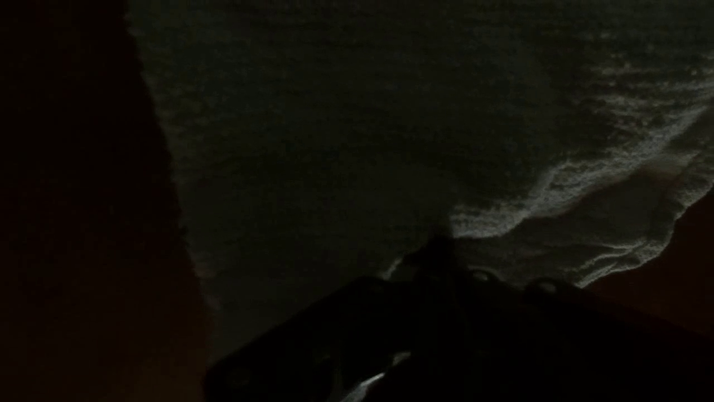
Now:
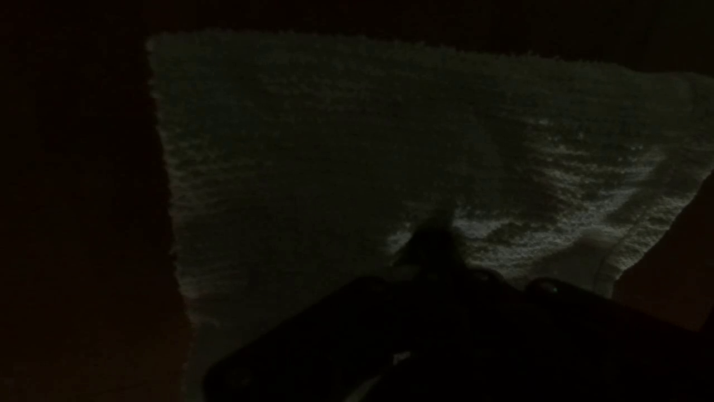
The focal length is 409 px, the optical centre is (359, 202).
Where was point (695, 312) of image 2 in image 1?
out of view
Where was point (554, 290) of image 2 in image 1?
on the gripper
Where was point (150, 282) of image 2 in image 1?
[97, 342]
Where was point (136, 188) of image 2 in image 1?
[37, 266]
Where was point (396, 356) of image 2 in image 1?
on the gripper
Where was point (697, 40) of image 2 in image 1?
out of view
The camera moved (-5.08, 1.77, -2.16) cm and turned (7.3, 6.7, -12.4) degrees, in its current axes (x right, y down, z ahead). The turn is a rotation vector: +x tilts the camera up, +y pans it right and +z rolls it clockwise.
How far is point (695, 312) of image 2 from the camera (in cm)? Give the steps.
Same point in image 1: out of view, so can't triangulate
Estimated depth: about 29.0 cm
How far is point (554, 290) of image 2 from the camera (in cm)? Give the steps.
Same point in image 1: it moves with the camera, so can't triangulate
Estimated depth: about 11.8 cm
